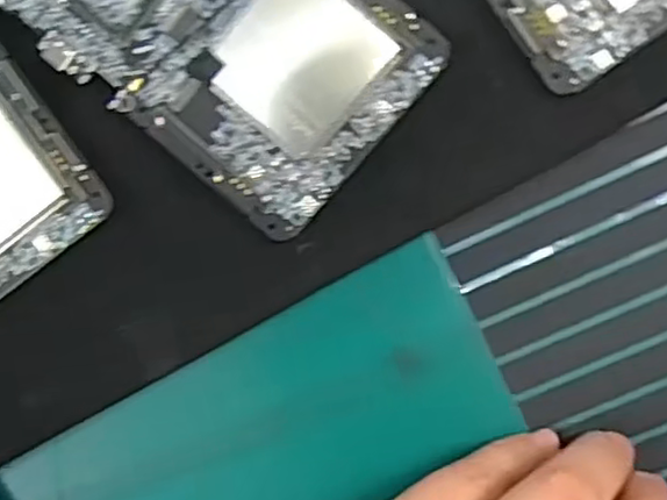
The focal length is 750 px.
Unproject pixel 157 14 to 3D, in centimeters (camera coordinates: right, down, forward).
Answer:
(-5.1, -6.7, 21.4)

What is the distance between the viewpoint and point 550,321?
241 mm

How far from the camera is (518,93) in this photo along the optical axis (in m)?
0.23

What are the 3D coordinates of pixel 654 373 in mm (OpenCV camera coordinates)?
(94, 38, 242)

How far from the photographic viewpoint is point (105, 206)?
21.3 centimetres

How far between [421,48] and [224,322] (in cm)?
9.7

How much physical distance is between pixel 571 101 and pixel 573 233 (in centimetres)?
4.0

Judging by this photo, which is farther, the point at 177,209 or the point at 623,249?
the point at 623,249

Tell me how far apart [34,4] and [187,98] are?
52mm

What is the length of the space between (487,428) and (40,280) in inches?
5.60

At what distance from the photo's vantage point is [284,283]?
22.9cm

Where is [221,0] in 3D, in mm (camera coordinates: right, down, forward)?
(-33, -70, 214)

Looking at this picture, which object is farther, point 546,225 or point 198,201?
point 546,225

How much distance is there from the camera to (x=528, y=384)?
23.8 cm

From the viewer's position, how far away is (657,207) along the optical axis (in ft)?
0.80

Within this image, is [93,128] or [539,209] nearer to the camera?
[93,128]

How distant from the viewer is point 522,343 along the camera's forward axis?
23.9cm

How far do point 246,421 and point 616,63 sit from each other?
0.15m

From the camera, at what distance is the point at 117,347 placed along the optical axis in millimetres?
226

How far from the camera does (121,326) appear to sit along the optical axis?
22.5cm

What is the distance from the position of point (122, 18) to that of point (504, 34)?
10.7cm
